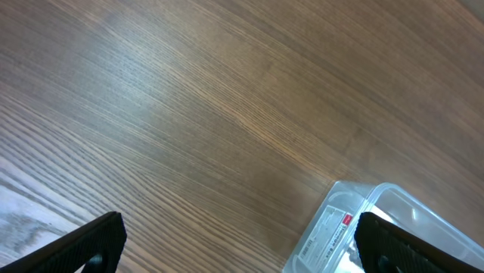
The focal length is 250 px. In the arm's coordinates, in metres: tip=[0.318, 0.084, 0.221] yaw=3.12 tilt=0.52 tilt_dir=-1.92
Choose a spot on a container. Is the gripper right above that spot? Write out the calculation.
Container: at (325, 253)
Going straight down, the gripper lands at: (209, 168)
Gap right in the image ≈ 0.125 m
Gap up in the image ≈ -0.089 m
Image right, in the arm's axes = (cos(yaw), sin(yaw)) = (cos(3.12), sin(3.12)) = (-1.000, 0.022)
Image up, in the arm's axes = (-sin(yaw), cos(yaw)) = (-0.022, -1.000)
Move = gap right × image right + gap up × image up = 0.125 × (-1.000, 0.022) + (-0.089) × (-0.022, -1.000) = (-0.123, 0.092) m
Target = tip + move = (0.318, 0.084) + (-0.123, 0.092) = (0.195, 0.176) m
Distance to move = √((-0.123)² + 0.092²) = 0.154 m
Lined up (within 0.02 m)? 0.154 ≥ 0.02, so no
